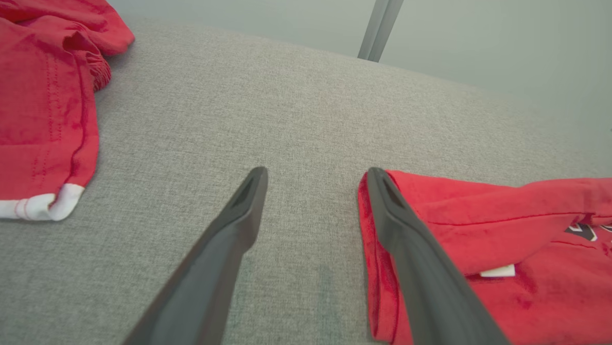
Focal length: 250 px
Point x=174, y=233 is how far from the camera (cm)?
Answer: roughly 14.6cm
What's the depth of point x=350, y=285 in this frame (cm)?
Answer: roughly 14.8cm
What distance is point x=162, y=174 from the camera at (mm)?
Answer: roughly 167mm
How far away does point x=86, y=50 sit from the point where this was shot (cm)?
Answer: roughly 17.6cm
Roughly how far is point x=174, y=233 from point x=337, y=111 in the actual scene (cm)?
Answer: roughly 18.1cm
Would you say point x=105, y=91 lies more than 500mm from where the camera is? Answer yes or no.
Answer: no
